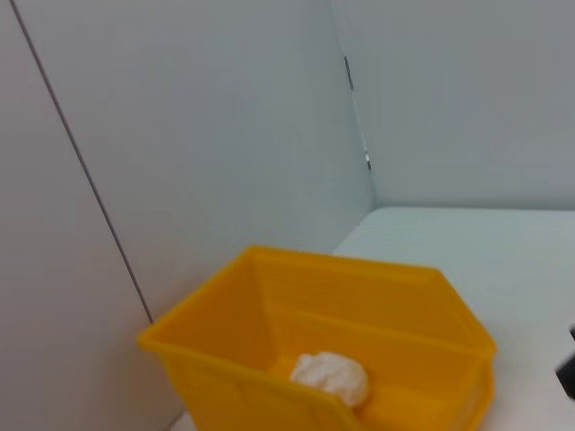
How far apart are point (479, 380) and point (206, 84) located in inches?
13.36

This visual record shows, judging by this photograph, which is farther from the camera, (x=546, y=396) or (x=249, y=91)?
(x=249, y=91)

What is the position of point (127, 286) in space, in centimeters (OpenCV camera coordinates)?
(-12.9, 5.7, 48.7)

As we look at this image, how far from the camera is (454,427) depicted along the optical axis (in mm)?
386

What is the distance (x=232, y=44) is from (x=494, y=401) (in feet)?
1.274

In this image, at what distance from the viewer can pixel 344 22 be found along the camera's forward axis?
0.717m

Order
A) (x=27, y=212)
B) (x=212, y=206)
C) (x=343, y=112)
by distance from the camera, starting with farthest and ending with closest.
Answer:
(x=343, y=112) → (x=212, y=206) → (x=27, y=212)

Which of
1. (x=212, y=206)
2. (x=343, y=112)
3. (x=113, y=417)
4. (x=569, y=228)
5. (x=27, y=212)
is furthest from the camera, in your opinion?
(x=343, y=112)

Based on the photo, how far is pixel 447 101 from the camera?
70.2cm

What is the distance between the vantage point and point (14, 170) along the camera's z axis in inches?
16.02

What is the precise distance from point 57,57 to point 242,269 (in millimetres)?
222

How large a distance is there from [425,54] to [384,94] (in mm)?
71

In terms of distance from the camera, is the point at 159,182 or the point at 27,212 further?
the point at 159,182

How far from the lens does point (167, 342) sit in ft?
1.511

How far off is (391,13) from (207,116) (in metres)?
0.270

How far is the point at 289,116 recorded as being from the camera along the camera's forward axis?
2.158ft

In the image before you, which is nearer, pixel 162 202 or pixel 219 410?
pixel 219 410

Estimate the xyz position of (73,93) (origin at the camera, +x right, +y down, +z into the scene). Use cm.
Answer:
(-15.5, -8.9, 44.0)

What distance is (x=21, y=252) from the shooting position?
16.28 inches

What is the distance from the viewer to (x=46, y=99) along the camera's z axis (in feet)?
1.389

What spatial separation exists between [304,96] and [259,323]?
0.902 ft

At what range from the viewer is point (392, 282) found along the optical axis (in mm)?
445

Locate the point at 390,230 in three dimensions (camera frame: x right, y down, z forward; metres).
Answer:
(0.128, 0.018, 0.746)
